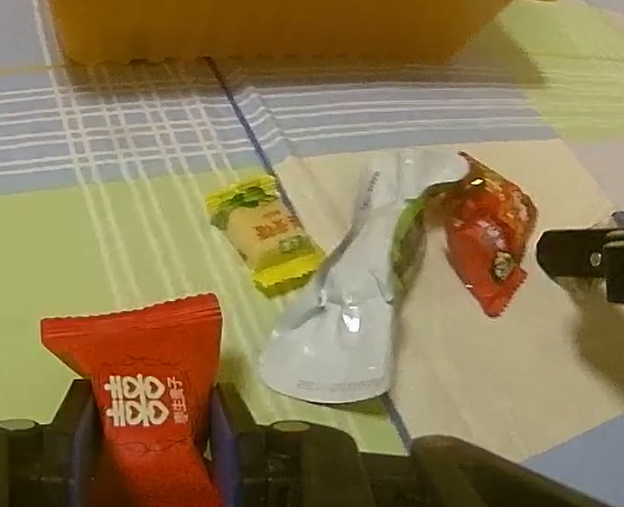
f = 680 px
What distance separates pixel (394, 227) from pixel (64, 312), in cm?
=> 11.2 cm
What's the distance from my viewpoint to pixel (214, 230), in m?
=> 0.244 m
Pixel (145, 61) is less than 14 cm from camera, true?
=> nope
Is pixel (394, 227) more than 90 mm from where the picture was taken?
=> yep
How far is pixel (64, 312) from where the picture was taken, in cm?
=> 20.3 cm
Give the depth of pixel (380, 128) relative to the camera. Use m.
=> 0.309 m
